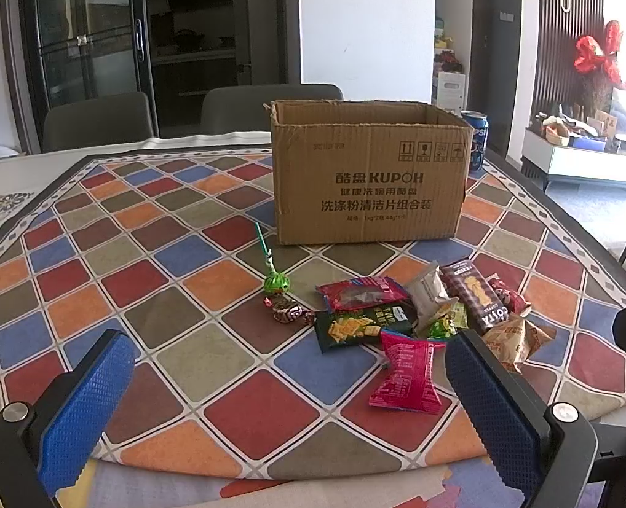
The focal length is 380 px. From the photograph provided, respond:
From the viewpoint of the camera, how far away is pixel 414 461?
226mm

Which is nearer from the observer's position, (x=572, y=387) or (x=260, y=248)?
(x=572, y=387)

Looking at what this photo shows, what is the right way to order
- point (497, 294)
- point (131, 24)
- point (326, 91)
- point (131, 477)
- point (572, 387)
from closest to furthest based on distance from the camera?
point (131, 477) → point (572, 387) → point (497, 294) → point (326, 91) → point (131, 24)

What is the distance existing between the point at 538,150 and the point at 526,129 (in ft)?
0.698

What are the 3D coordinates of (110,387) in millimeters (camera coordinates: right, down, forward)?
(-54, 38, 88)

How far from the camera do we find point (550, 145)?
2057 millimetres

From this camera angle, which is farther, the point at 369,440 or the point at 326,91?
the point at 326,91

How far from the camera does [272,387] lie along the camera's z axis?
0.956 feet

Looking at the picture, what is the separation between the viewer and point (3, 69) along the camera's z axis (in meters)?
1.307

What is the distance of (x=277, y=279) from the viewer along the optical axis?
375mm

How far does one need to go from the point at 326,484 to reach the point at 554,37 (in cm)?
296.4

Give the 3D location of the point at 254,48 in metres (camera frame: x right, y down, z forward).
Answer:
(-0.269, -0.977, 1.599)

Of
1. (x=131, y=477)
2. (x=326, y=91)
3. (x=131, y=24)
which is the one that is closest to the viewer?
(x=131, y=477)

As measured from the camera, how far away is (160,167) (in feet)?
2.302

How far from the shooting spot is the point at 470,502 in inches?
7.85

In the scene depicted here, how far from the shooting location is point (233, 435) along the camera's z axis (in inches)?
9.88

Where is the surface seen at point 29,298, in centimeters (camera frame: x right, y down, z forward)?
(-33.9, 6.1, 36.0)

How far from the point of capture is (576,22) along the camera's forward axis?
6.061 ft

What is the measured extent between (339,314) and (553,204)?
0.471 m

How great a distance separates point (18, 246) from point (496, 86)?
3653mm

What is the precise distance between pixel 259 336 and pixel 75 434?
273 mm

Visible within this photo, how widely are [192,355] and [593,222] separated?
2567mm

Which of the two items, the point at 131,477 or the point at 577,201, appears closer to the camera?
the point at 131,477
